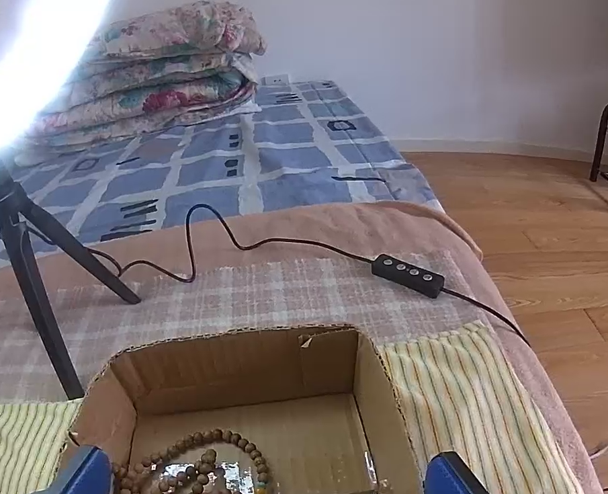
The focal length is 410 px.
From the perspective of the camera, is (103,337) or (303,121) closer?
(103,337)

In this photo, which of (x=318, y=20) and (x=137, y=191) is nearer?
(x=137, y=191)

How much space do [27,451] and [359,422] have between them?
0.248 metres

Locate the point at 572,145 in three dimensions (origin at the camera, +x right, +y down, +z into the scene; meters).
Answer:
(1.241, -0.536, 1.597)

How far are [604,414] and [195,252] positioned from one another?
747 millimetres

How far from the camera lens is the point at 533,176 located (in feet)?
4.669

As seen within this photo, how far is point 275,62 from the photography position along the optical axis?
55.46 inches

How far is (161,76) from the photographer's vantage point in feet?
3.045

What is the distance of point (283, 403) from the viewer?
10.25 inches

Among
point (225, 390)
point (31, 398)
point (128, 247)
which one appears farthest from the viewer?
point (128, 247)

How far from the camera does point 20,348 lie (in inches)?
13.24

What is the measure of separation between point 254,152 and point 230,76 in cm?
33.7

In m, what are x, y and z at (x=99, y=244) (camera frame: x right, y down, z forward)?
(-0.260, -0.012, 0.487)

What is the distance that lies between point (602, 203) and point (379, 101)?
0.931 meters

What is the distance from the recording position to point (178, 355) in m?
0.239

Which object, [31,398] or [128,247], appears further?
[128,247]

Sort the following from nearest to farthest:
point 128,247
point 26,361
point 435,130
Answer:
point 26,361
point 128,247
point 435,130

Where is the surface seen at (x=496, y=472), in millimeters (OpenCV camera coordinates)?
(123, 130, 207)

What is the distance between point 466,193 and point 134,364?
4.138ft

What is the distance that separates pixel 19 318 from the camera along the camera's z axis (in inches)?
14.81

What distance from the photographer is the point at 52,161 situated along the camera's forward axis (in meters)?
0.952

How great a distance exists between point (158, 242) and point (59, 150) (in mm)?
742

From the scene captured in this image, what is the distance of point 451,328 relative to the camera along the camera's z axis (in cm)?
31.9
